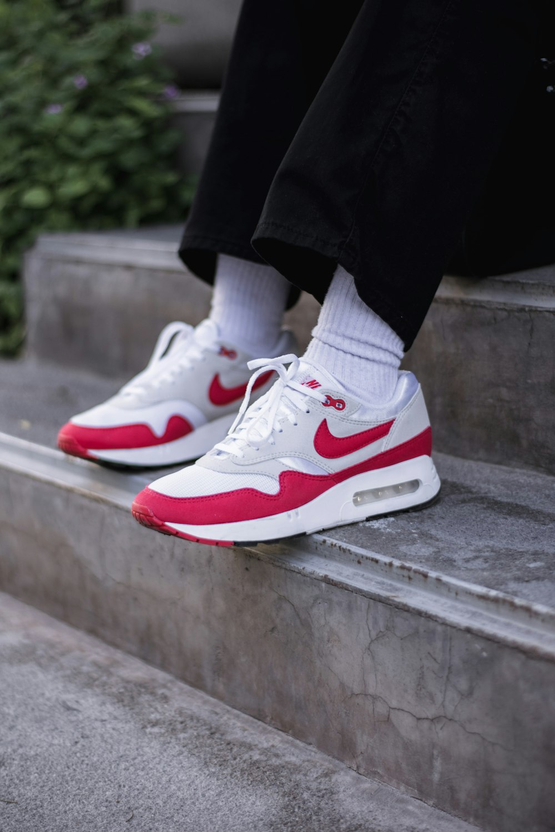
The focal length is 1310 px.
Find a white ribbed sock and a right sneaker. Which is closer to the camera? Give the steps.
White ribbed sock: pixel (356, 343), depth ≈ 110.7 cm
Right sneaker: pixel (171, 401), depth ≈ 126.2 cm
Depths: 110.7 < 126.2
Closer to the camera: white ribbed sock
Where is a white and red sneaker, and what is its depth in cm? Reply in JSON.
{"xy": [299, 462], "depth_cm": 108.7}
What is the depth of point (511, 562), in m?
1.027
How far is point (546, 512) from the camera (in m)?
1.126
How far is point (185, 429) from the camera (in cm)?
127.4
